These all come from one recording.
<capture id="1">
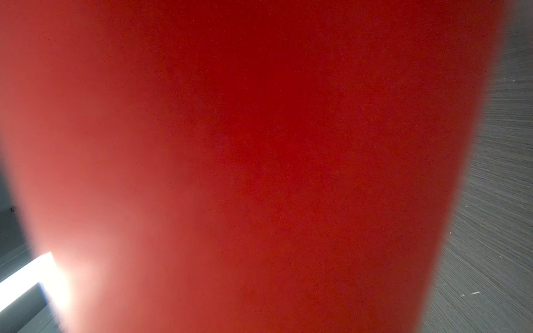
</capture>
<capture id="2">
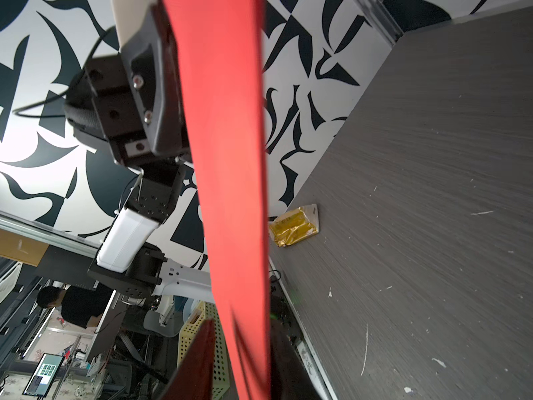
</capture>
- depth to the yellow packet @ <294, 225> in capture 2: 26 inches.
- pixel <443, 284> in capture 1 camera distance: 12 inches.
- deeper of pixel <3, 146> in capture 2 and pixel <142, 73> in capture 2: Pixel <3, 146> in capture 2.
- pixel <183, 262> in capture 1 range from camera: 4 inches.
